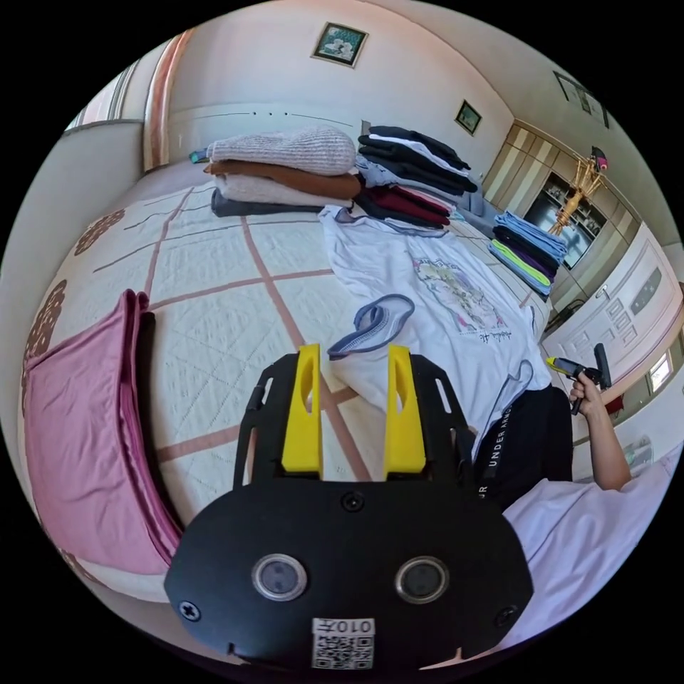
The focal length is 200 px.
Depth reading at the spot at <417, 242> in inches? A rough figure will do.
24 inches.
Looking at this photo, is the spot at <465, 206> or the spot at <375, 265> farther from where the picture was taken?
The spot at <465, 206>.
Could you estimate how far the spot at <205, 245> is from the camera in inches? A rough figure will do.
14 inches.
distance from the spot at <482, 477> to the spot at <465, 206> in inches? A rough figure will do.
158 inches.
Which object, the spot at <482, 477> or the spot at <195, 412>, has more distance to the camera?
The spot at <482, 477>.
